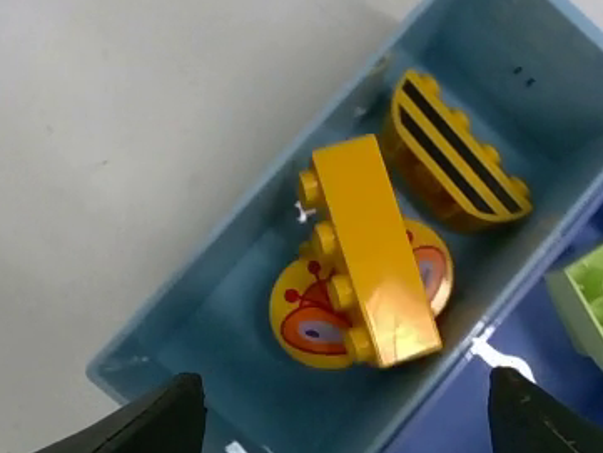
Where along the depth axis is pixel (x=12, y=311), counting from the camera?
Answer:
25.0 cm
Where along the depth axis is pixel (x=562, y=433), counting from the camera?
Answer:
9.5 cm
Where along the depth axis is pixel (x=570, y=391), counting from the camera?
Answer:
24.4 cm
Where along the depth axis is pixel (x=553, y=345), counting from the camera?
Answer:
24.6 cm
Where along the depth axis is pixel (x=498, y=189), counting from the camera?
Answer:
22.4 cm
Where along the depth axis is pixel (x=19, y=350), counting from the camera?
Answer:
24.8 cm
